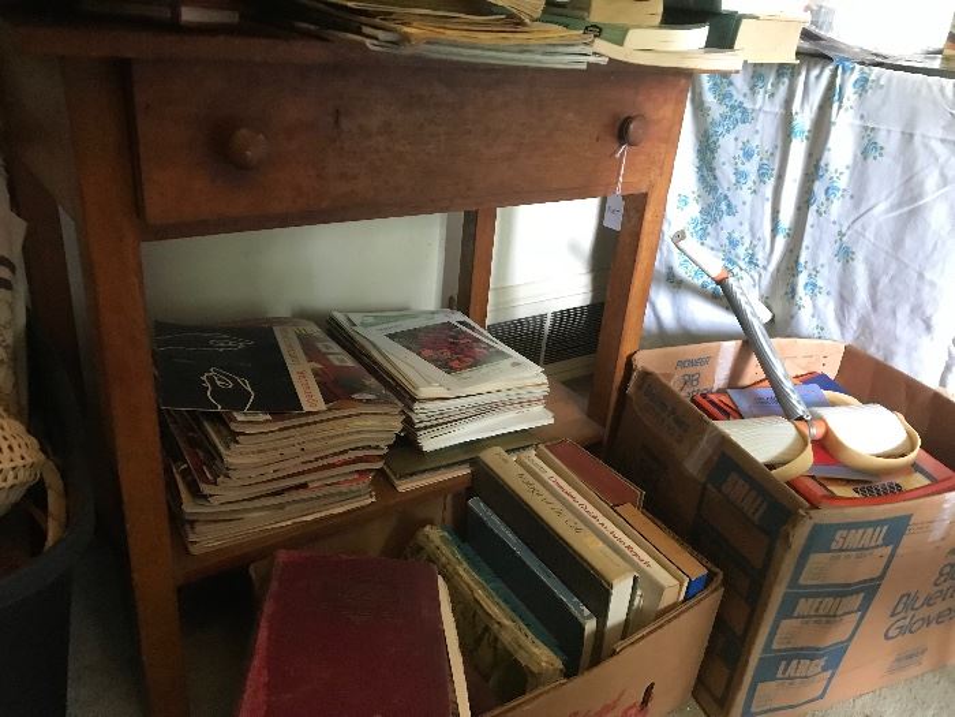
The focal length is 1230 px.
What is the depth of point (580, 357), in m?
2.095
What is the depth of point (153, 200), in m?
1.122
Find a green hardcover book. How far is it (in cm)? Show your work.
Position in the image: (487, 622)
Edges: (422, 529), (535, 689)
Span in pixels = √((535 - 422)² + (689 - 529)²) = 196 px
True span ≈ 21.8 cm
Depth = focal length · true span / span in pixels = 1230 · 21.8 / 196 = 136.8 cm
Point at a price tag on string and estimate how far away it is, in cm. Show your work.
Position in the image: (615, 198)
Edges: (611, 228), (624, 144)
Span in pixels = √((624 - 611)² + (228 - 144)²) = 85 px
True span ≈ 11.9 cm
Depth = focal length · true span / span in pixels = 1230 · 11.9 / 85 = 172.2 cm
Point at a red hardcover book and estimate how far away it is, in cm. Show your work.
Position in the image: (348, 641)
Edges: (255, 643), (444, 635)
Span in pixels = √((444 - 255)² + (643 - 635)²) = 189 px
True span ≈ 18.9 cm
Depth = focal length · true span / span in pixels = 1230 · 18.9 / 189 = 123.0 cm
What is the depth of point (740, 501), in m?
1.429
